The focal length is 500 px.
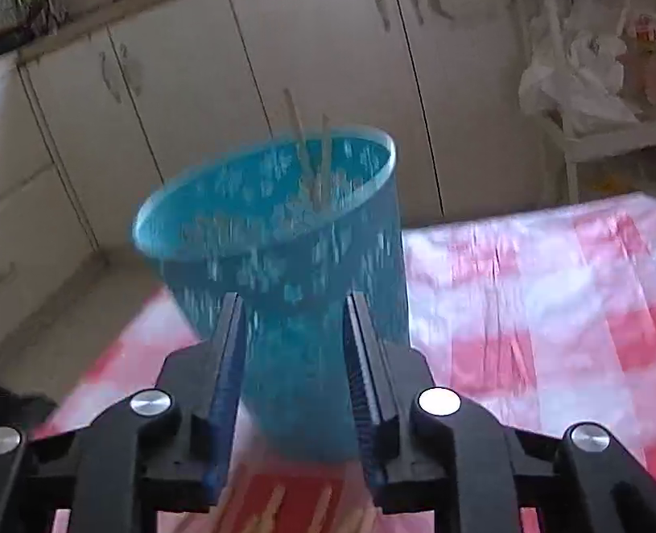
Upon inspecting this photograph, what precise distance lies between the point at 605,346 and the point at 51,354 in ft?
4.385

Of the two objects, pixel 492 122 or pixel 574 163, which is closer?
pixel 574 163

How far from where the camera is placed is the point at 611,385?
25.7cm

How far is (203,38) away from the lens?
3.478 ft

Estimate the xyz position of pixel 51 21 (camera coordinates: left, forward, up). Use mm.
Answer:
(1011, 1440, 865)

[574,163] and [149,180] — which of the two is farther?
[149,180]

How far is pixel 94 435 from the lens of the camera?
66 millimetres

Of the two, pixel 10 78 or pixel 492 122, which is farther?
pixel 10 78

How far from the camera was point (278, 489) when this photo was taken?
0.264 meters

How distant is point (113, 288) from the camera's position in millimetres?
1443

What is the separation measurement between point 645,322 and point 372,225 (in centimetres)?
21.8

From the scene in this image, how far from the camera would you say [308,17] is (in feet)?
3.221

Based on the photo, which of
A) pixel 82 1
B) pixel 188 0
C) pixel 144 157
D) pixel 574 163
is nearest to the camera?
pixel 574 163

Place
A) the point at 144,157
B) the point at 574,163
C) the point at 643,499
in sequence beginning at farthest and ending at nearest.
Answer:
1. the point at 144,157
2. the point at 574,163
3. the point at 643,499

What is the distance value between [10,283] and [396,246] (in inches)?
53.06

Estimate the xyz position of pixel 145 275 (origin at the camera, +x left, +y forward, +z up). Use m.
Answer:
(0.566, 1.475, -0.040)

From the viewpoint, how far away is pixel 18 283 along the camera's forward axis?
1.237m

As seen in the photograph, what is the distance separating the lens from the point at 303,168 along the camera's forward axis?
0.291 meters

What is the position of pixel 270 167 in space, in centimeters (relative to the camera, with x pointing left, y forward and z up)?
(3.5, 29.5, 6.0)

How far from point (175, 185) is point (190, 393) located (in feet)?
0.678

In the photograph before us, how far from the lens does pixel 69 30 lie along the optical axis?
3.654 feet

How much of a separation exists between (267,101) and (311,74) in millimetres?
130

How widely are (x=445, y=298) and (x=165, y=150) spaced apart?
3.585 ft
